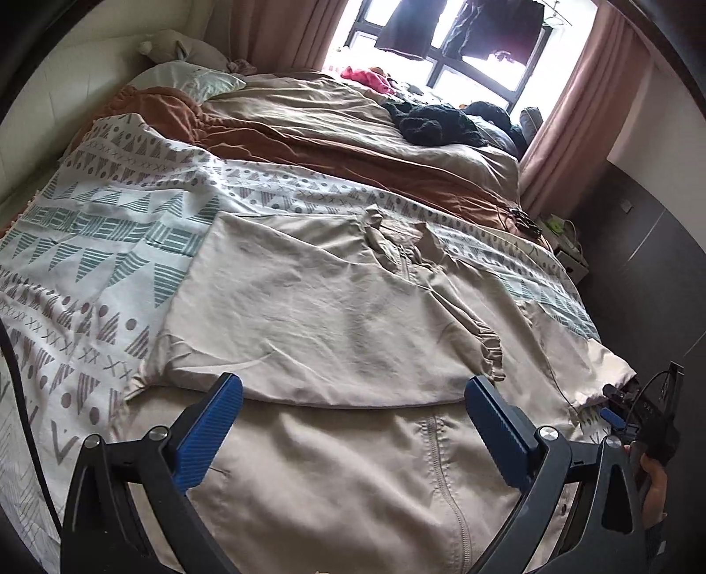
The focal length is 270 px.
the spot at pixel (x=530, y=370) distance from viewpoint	37.9 cm
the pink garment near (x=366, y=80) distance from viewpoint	110.6 cm
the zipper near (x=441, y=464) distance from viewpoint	23.8 cm
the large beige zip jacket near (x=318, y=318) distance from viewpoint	32.5 cm
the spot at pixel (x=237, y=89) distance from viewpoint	61.2 cm
